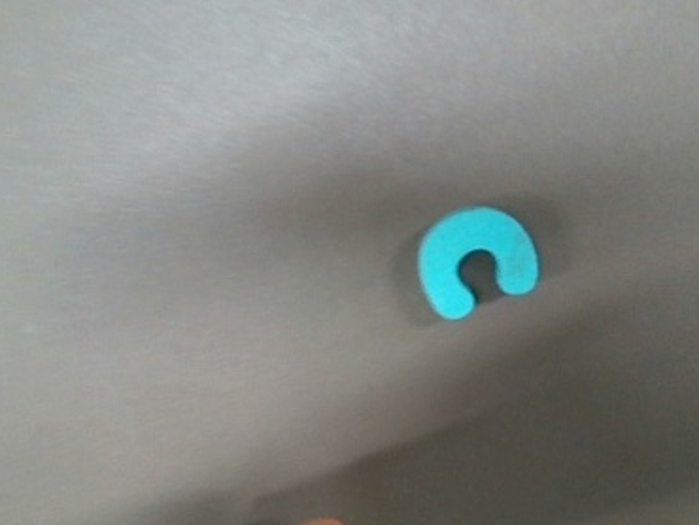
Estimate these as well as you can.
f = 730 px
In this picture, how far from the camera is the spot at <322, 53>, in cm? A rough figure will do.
Close to 15 cm.
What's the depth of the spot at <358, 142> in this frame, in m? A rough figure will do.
The spot at <358, 142> sits about 0.16 m away.
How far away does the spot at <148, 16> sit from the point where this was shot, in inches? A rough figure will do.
6 in.
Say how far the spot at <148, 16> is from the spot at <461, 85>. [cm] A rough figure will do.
I'd say 7 cm.
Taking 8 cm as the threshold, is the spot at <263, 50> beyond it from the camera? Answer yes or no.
yes
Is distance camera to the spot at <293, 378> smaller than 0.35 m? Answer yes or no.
yes
